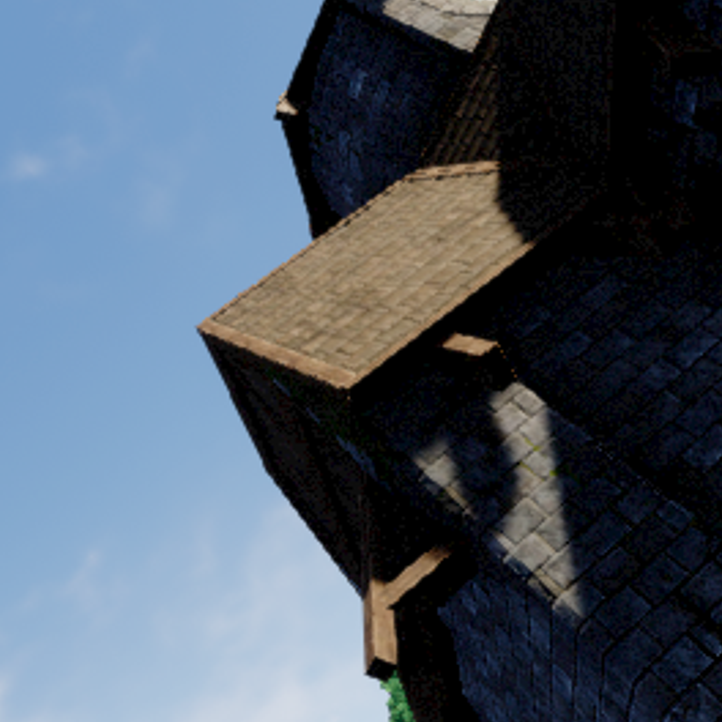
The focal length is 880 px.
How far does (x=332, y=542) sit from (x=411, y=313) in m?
5.34

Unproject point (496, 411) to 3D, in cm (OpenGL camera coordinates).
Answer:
(87, -32, -611)

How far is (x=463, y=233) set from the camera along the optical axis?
299 inches

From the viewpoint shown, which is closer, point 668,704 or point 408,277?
point 668,704

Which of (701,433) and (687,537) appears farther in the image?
(701,433)

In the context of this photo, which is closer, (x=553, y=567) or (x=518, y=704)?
(x=553, y=567)

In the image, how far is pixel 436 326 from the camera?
6.16 metres

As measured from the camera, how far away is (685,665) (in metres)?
5.02

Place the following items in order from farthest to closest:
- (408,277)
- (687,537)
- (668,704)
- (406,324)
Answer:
(408,277)
(406,324)
(687,537)
(668,704)

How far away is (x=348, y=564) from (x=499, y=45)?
6195mm

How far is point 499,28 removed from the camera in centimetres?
940

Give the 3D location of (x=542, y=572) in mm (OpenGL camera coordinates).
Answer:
(1018, -1212, -5414)

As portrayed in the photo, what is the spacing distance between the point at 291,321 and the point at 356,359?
1.66 m

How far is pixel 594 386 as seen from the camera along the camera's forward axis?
6358 mm

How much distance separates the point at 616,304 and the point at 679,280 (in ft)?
1.60

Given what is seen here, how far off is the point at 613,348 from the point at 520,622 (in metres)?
1.99

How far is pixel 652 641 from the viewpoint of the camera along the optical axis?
511 centimetres

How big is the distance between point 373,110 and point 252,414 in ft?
13.9

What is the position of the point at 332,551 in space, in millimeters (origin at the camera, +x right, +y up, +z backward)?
(-429, -2390, -11433)

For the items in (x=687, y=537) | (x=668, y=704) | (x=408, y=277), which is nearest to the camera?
(x=668, y=704)

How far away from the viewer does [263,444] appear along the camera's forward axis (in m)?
10.7

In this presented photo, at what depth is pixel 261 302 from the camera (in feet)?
29.4

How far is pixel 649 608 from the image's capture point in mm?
5217
